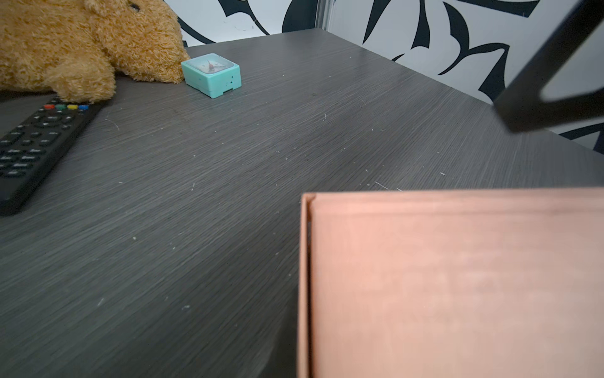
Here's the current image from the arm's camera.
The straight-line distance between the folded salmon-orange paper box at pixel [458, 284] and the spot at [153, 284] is 0.18 m.
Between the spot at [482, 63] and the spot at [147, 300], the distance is 0.67 m.
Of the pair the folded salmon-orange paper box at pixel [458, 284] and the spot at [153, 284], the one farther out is the spot at [153, 284].
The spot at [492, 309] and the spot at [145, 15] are 0.42 m apart.
